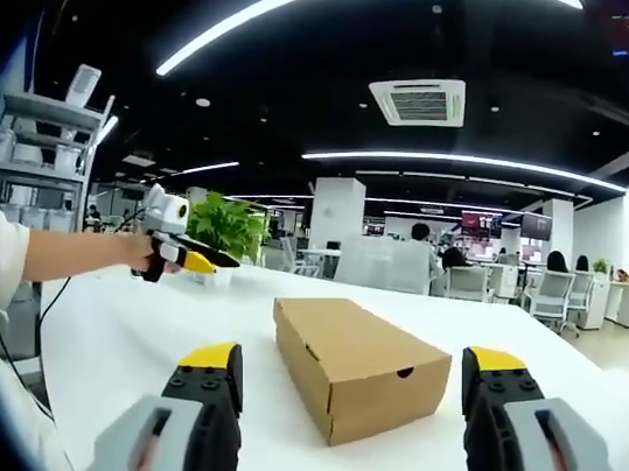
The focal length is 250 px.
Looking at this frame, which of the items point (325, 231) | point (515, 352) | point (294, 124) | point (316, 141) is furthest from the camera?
point (325, 231)

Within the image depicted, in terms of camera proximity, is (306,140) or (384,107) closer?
(384,107)

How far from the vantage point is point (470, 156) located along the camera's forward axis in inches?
130.35

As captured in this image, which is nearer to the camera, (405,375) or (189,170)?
(405,375)

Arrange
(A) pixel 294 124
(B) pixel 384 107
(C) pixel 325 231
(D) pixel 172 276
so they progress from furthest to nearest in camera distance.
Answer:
(C) pixel 325 231 → (A) pixel 294 124 → (B) pixel 384 107 → (D) pixel 172 276

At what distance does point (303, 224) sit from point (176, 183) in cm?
369.6

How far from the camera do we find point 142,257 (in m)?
0.340

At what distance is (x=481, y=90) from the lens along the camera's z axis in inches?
70.78

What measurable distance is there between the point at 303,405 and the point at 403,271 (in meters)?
0.969

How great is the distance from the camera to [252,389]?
11.19 inches

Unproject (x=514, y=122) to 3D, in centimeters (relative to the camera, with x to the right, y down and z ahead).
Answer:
(245.0, -146.3, 207.9)

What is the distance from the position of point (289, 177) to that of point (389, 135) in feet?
8.571

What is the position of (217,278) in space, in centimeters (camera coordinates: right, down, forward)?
(-35.5, 15.2, 83.6)

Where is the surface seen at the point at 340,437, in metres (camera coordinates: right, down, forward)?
(0.019, 0.210, 0.190)

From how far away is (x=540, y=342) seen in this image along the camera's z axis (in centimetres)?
38.8

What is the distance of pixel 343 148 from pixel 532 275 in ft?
12.129

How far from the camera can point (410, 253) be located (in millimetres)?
1140

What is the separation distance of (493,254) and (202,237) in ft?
11.429

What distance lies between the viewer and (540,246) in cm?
237.7

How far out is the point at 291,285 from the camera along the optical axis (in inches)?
40.77

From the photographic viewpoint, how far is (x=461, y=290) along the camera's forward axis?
2185 mm

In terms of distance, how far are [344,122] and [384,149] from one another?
1000mm

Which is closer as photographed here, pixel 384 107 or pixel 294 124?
pixel 384 107
